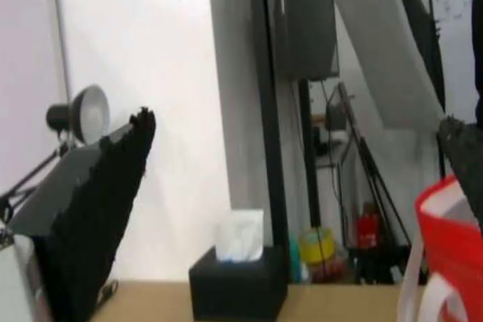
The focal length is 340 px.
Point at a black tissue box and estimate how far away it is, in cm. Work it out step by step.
Location: (245, 292)
Edges: (190, 286), (287, 286)
Size in pixels = 287 - 190 = 97 px
Physical size: about 22.4 cm
Depth = focal length * physical size / size in pixels = 340 * 22.4 / 97 = 78.5 cm
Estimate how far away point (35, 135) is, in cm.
105.7
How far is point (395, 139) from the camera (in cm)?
288.5
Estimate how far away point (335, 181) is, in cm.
192.3
